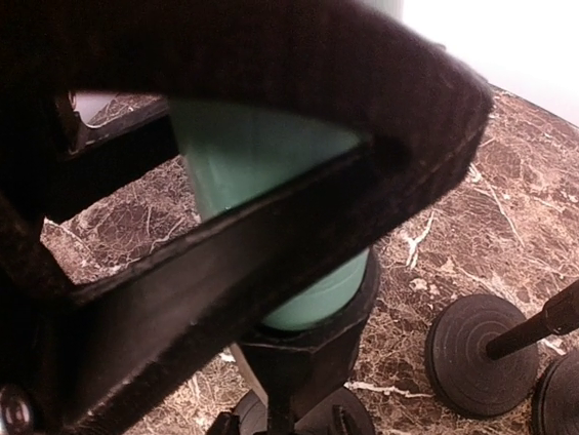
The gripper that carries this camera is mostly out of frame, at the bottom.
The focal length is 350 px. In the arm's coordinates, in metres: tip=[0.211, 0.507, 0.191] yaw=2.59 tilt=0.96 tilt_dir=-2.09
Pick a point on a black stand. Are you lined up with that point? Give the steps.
Black stand: at (563, 405)
Going straight down, the gripper lands at: (285, 425)
Offset right in the image: about 0.232 m
Offset up in the image: about -0.014 m (as if seen from straight overhead; perspective puts the point's pixel above the landing spot)
Image right, in the arm's axes = (cos(yaw), sin(yaw)) = (cos(2.59), sin(2.59)) = (-0.852, 0.524)
Image up, in the arm's axes = (-sin(yaw), cos(yaw)) = (-0.524, -0.852)
Move = offset right * image right + offset up * image up = 0.232 * (-0.852, 0.524) + (-0.014) * (-0.524, -0.852) = (-0.190, 0.133) m
Target = tip + move = (0.211, 0.507) + (-0.190, 0.133) = (0.021, 0.640) m
Distance to move = sqrt((-0.190)^2 + 0.133^2) = 0.232 m
Lined up (within 0.02 m)? 0.232 >= 0.02, so no
